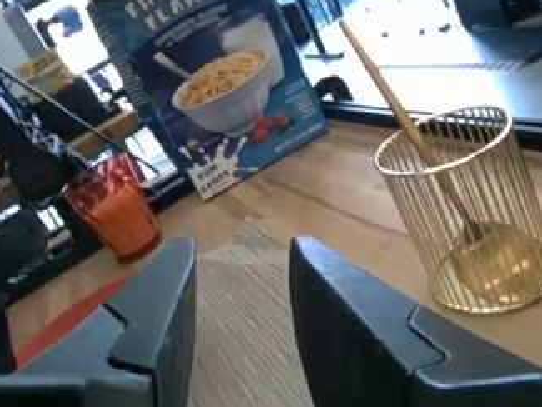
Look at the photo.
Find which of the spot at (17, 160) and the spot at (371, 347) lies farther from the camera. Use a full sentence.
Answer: In this photo, of the spot at (17, 160) and the spot at (371, 347), the more distant one is the spot at (17, 160).
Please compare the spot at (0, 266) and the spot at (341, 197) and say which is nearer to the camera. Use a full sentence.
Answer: Looking at the spot at (0, 266) and the spot at (341, 197), what sits nearer the lens is the spot at (0, 266).
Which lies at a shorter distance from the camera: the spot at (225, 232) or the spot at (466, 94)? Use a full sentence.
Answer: From the camera's viewpoint, the closer of the spot at (225, 232) and the spot at (466, 94) is the spot at (225, 232).
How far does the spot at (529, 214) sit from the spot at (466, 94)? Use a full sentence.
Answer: The vector from the spot at (466, 94) to the spot at (529, 214) has a length of 100.2 inches.
